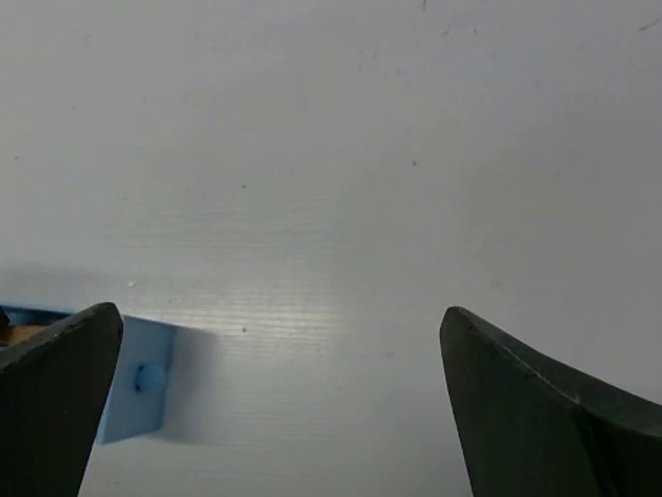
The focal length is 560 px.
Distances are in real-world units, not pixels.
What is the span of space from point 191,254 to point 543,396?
338mm

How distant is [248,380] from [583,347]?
21.1 cm

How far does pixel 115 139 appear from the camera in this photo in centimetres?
42.9

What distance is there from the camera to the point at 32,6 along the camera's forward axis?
47.1cm

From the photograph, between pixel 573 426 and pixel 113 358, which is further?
pixel 113 358

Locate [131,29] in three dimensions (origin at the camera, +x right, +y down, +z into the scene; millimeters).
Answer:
(-163, -179, 448)

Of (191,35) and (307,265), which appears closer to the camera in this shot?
(307,265)

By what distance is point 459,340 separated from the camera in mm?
134

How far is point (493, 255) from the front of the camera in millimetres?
366

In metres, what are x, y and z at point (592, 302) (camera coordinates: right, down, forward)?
(0.159, 0.033, 0.351)

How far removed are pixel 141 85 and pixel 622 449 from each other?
0.44 meters

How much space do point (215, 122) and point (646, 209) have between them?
0.974ft

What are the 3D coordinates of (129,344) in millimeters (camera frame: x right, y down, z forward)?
(-121, 58, 331)

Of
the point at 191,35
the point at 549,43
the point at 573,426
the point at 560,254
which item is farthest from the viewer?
the point at 191,35

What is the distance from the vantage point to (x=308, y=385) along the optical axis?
0.37 meters

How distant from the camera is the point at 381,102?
1.311 feet

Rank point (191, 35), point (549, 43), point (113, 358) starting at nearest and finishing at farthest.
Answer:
point (113, 358) → point (549, 43) → point (191, 35)

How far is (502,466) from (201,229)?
325 millimetres

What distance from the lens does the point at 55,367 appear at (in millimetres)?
109

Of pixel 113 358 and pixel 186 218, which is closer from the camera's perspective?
pixel 113 358

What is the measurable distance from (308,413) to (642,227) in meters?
0.24

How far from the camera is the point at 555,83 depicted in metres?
0.38

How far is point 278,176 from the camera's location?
0.40 meters
